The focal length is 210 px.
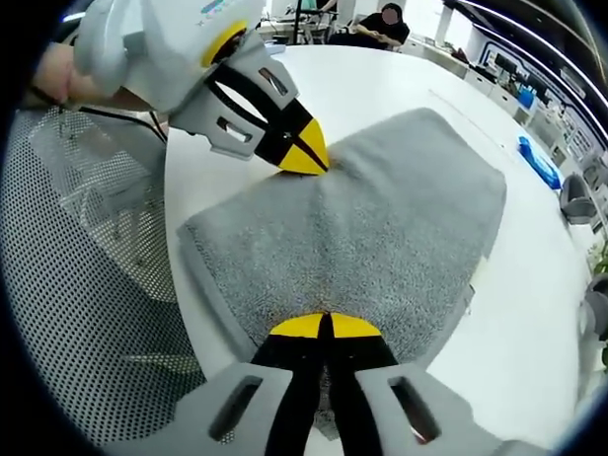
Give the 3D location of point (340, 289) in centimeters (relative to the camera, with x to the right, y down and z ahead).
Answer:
(2.3, 4.0, 12.8)

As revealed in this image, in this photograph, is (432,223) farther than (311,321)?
Yes

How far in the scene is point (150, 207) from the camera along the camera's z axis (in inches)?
6.34

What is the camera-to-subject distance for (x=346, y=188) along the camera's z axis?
169mm

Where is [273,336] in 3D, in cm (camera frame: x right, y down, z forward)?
(-1.4, 4.7, 8.1)

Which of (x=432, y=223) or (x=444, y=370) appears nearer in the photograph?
(x=444, y=370)

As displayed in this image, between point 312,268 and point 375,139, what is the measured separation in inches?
6.42

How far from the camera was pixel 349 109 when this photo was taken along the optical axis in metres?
0.26

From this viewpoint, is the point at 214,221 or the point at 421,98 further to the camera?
the point at 421,98

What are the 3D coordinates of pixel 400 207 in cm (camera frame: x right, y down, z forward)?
(8.0, -1.7, 15.9)

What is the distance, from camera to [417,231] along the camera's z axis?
0.15 m

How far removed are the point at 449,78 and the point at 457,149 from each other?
2.369 ft

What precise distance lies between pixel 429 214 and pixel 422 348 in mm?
110

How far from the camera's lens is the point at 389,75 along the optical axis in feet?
1.26

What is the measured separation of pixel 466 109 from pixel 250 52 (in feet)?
1.81

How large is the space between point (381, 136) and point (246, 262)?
0.20 metres

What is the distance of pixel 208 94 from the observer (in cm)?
10.2

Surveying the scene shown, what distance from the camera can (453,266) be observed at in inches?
5.23

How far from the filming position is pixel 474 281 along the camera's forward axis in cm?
13.1

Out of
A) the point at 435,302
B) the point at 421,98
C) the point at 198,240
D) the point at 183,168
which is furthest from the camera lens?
the point at 421,98

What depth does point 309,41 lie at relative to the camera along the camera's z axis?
1537 mm

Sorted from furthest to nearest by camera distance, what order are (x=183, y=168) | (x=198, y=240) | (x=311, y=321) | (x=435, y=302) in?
1. (x=183, y=168)
2. (x=198, y=240)
3. (x=435, y=302)
4. (x=311, y=321)

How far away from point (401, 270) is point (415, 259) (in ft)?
0.05
